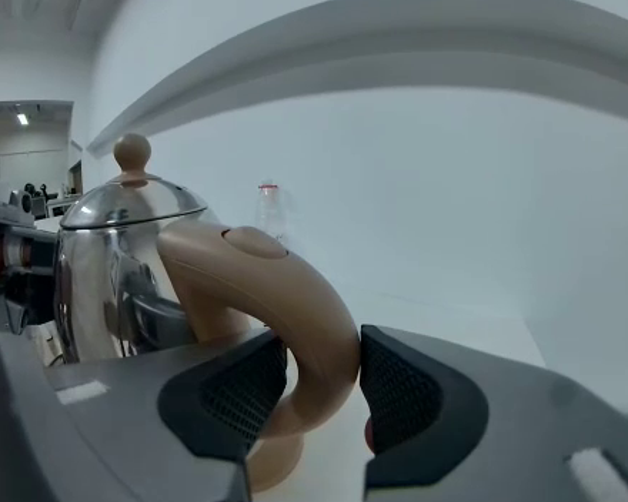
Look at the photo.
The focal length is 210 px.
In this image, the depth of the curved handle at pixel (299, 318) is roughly 9.2 centimeters.
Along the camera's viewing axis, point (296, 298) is 9.2 centimeters out.
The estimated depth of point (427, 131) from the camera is 34.8 centimeters.
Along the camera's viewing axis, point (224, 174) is 68.0 centimeters out.
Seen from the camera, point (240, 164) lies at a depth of 62.9 centimeters.
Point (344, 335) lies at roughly 10.0 centimeters from the camera.
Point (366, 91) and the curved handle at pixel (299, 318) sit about 47.6 centimeters from each other.
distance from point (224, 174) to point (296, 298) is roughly 71.5 centimeters
